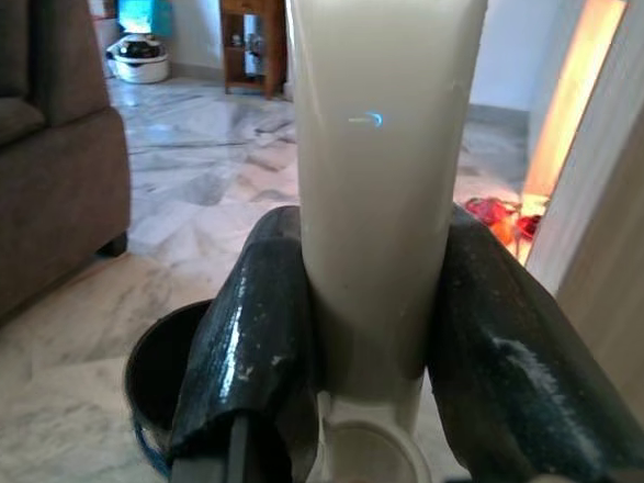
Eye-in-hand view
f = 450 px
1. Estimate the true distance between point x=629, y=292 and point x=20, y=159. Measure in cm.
Approx. 124.3 centimeters.
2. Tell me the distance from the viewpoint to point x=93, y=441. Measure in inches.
Approx. 35.4 inches.
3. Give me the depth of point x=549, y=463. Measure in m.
Approx. 0.084 meters.
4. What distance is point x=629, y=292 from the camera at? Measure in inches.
Approx. 32.9 inches.
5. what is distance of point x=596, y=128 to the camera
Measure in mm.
Approx. 880 millimeters.
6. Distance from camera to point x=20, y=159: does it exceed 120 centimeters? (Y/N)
N.
